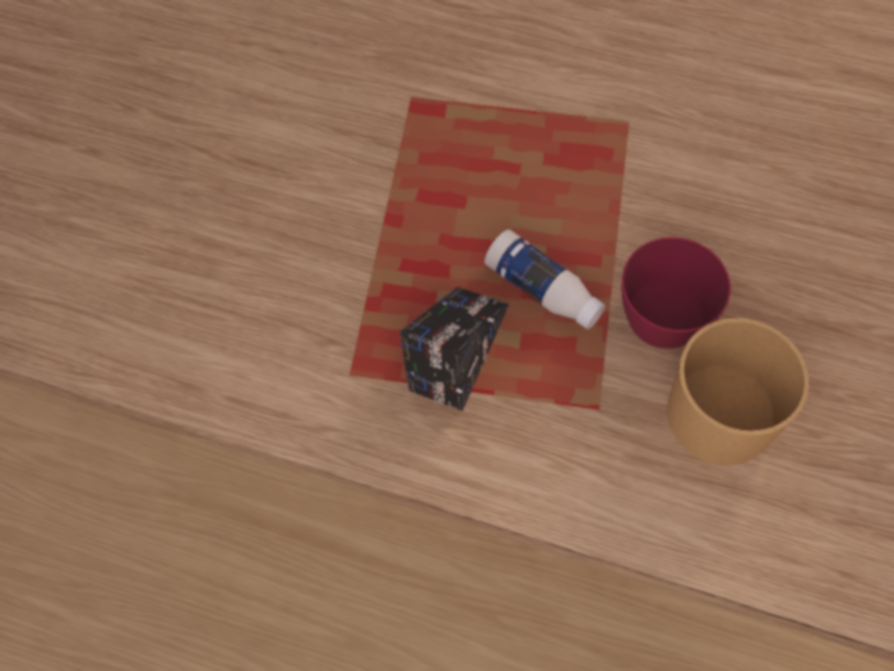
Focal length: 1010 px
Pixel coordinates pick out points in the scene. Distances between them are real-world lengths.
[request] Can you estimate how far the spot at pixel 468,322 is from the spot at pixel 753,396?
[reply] Roughly 290 mm
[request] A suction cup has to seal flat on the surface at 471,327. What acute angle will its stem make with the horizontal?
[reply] Roughly 43 deg
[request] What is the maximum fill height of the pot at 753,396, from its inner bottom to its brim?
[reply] Roughly 90 mm
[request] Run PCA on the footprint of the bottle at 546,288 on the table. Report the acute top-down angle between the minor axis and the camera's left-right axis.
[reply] Roughly 46 deg
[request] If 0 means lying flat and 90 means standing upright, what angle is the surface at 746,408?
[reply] Roughly 0 deg
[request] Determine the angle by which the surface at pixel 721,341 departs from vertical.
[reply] Roughly 3 deg
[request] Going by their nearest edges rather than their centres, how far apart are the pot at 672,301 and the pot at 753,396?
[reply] Roughly 11 mm
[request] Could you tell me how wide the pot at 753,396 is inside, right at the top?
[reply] Roughly 106 mm
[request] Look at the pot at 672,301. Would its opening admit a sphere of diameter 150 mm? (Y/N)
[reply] N
